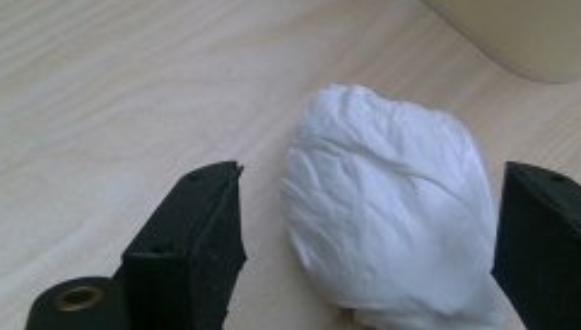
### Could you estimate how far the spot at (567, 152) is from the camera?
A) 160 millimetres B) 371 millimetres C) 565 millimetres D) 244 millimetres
A

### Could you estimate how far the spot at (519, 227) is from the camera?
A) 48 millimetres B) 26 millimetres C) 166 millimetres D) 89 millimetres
D

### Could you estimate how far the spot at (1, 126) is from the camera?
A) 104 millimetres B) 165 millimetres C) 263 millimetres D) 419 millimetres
B

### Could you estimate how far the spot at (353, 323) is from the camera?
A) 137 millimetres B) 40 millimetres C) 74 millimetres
A

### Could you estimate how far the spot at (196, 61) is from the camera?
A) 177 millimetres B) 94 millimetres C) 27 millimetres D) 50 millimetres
A

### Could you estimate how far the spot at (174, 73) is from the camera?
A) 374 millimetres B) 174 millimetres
B

